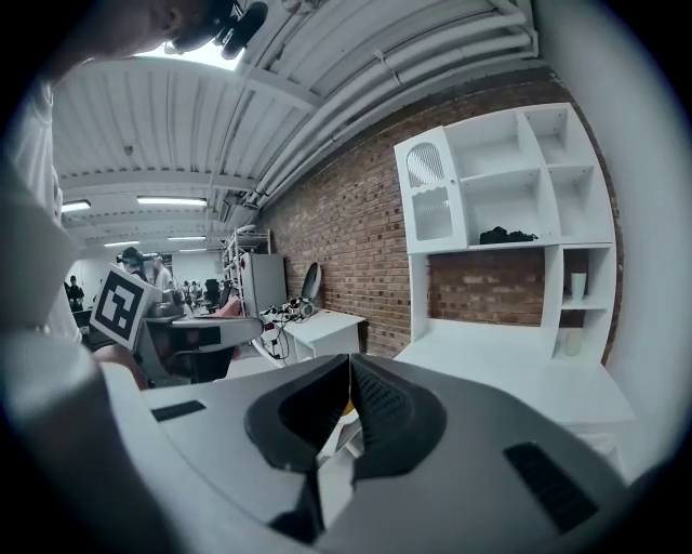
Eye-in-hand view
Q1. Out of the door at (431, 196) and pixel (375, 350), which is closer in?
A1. The door at (431, 196).

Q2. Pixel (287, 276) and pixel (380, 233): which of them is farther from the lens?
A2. Pixel (287, 276).

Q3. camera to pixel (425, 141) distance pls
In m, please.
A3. 0.68 meters.

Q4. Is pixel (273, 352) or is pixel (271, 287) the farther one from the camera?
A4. Pixel (271, 287).

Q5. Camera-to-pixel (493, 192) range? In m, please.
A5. 0.67 meters.

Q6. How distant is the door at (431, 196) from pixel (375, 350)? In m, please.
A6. 1.34 meters.

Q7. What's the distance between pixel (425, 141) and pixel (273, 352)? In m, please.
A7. 2.33 meters.

